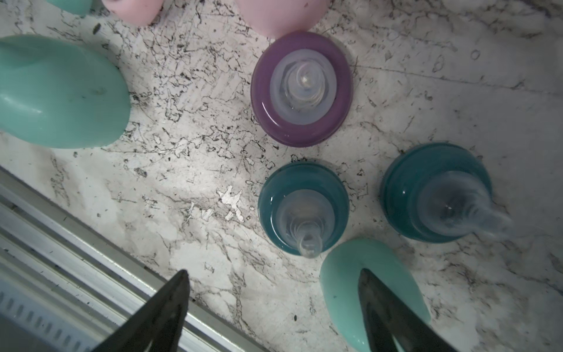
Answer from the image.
In camera coordinates, pixel column 144, row 258 has a depth of 18cm.
In camera coordinates, pixel column 239, row 243 has a depth of 17cm.
Between pixel column 210, row 196 and pixel column 331, row 59, the one that lies farther from the camera is pixel column 210, row 196.
